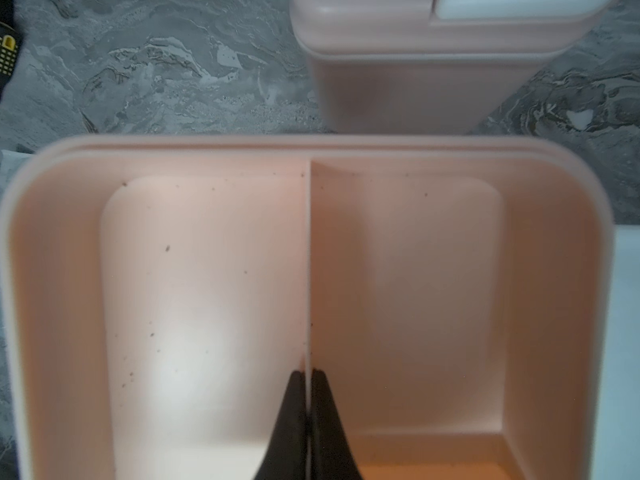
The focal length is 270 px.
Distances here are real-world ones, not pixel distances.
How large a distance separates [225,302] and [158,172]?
0.169 ft

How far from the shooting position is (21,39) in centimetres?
32.6

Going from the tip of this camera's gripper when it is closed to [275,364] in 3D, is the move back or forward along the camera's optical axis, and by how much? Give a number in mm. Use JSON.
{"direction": "forward", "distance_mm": 18}

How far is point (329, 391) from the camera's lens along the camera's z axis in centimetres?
8.2

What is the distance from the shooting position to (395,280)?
0.11 meters

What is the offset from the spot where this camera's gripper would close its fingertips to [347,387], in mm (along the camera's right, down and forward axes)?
(14, 10, 22)

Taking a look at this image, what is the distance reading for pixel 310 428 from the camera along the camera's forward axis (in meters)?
0.07

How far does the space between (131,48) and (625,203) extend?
1.754 feet

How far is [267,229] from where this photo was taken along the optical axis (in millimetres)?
104

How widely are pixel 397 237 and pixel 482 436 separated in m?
0.09

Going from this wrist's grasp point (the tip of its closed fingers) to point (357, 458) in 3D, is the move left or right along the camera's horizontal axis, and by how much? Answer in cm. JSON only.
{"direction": "right", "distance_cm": 1.8}

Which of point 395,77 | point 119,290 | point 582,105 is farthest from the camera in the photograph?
point 582,105

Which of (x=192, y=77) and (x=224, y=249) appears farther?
(x=192, y=77)

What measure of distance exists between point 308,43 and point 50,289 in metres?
0.15

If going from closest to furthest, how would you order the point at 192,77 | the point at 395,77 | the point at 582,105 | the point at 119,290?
1. the point at 119,290
2. the point at 395,77
3. the point at 582,105
4. the point at 192,77

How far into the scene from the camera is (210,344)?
10.9cm

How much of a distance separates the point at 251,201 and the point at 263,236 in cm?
1.3

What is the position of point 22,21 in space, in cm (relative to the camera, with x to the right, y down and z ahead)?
(-38.1, -26.0, 32.7)

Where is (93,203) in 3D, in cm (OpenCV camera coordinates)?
(-8.1, -1.2, 9.4)

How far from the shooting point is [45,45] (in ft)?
1.06

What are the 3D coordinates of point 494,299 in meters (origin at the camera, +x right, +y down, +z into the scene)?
(0.073, 0.023, 0.115)

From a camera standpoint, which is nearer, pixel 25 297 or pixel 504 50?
pixel 25 297

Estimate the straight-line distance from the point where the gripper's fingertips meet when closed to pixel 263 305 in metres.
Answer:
0.04

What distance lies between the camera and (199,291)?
10.5 cm

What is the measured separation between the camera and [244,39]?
294mm

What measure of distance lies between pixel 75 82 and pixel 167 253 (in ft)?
1.22

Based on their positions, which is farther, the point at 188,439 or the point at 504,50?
the point at 504,50
